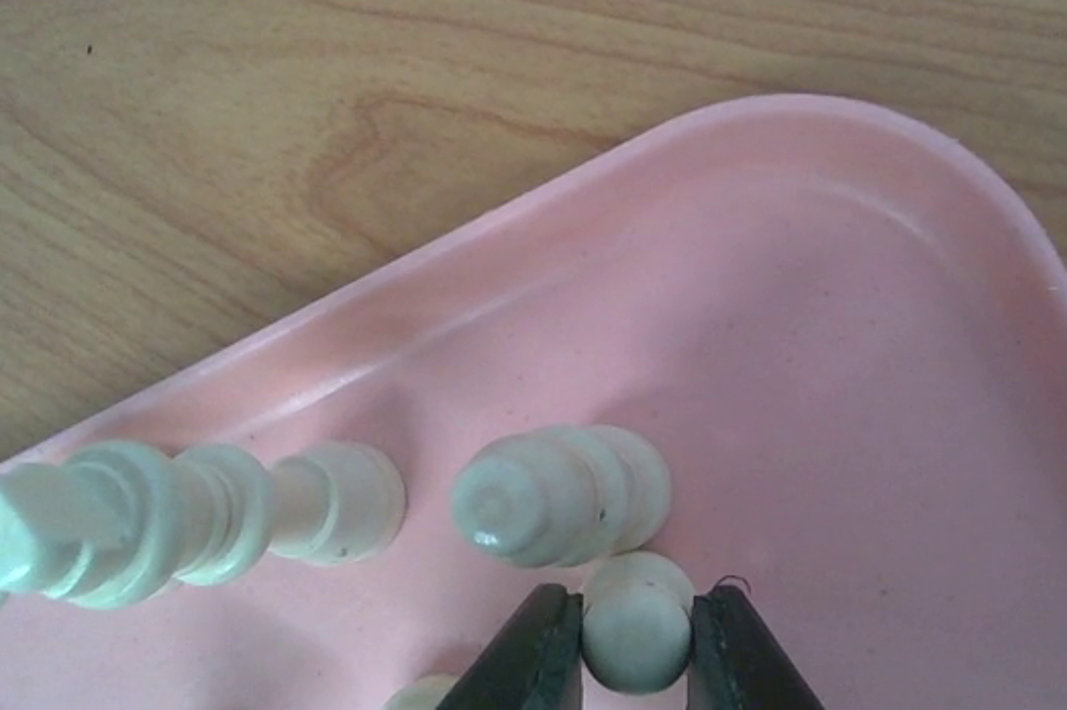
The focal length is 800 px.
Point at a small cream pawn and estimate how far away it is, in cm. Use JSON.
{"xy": [639, 594], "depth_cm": 8.6}
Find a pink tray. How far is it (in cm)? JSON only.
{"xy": [792, 288], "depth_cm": 10.7}
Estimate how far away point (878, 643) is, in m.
0.10
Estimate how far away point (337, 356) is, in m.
0.12
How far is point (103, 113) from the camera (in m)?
0.15
